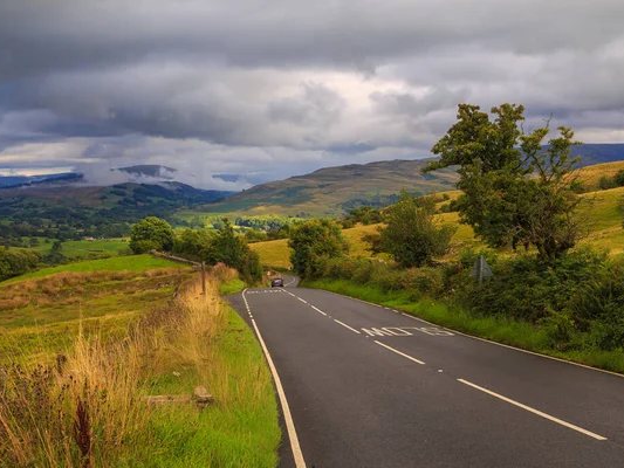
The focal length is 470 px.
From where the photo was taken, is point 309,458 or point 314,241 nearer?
point 309,458

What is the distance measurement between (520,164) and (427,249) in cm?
1212

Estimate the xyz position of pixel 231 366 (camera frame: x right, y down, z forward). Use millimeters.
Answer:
(-1855, 3050, 10767)

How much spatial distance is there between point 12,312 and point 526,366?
52936 mm

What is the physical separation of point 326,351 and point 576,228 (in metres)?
9.95

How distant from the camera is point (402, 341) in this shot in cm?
1618

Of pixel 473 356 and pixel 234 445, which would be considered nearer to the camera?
pixel 234 445

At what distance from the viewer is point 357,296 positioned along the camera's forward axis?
3551 cm

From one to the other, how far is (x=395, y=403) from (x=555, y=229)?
1151 centimetres

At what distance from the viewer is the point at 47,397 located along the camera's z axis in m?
4.82

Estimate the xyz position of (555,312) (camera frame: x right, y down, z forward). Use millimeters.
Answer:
(7327, 2383, 14393)

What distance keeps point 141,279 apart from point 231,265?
12.8m

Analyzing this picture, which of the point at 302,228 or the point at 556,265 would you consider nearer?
the point at 556,265

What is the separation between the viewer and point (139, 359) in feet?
28.0

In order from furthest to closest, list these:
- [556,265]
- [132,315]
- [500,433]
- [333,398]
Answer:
1. [132,315]
2. [556,265]
3. [333,398]
4. [500,433]

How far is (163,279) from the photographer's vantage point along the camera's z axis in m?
63.4

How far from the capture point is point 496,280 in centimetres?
1920

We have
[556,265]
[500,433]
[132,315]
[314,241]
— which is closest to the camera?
[500,433]

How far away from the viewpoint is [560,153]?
19.2 meters

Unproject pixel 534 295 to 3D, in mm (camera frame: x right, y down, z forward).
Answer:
(7683, 2129, 16505)

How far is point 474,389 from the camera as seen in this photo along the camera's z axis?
994 cm

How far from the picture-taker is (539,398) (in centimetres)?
920

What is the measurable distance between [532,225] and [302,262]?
5329 cm
